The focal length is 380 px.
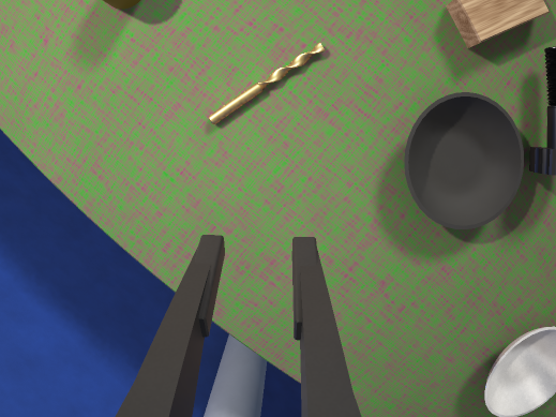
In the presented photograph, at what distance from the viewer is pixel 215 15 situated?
0.256 metres

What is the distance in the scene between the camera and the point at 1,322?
0.422 metres

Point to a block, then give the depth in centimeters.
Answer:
(496, 9), 22.2 centimeters

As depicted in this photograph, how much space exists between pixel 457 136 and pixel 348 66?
0.319 feet

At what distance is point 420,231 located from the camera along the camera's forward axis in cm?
28.2

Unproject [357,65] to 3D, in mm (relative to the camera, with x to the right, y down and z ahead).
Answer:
(57, -103, 260)

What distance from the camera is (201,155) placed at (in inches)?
10.92

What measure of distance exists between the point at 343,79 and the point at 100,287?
1.966ft

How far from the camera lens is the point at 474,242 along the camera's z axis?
0.282 meters

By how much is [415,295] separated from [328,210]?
0.102 meters

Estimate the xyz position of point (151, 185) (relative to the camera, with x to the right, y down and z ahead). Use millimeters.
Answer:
(-97, -17, 283)

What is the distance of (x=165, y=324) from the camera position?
80 mm

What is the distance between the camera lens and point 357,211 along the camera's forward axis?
28.1 cm

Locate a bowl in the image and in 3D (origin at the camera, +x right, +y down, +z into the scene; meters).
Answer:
[464,161], at (0.142, -0.035, 0.266)

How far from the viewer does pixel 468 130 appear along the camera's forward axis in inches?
10.27
